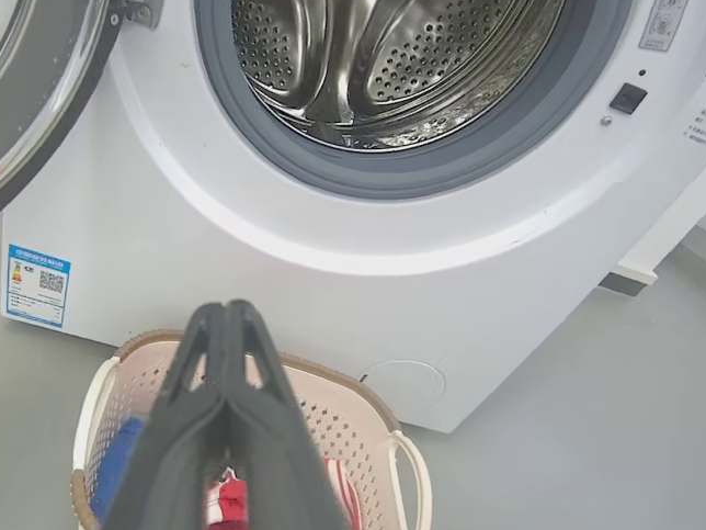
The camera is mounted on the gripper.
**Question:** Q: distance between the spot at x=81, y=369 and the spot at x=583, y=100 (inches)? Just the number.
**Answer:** 23.5

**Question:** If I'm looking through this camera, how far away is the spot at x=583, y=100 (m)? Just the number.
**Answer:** 0.508

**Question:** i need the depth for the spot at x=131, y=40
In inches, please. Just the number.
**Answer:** 16.9

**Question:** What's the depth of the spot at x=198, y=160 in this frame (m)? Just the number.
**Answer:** 0.501

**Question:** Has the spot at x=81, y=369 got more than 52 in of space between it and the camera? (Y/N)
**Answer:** N.

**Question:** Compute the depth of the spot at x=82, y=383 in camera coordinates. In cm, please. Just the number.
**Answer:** 59.5

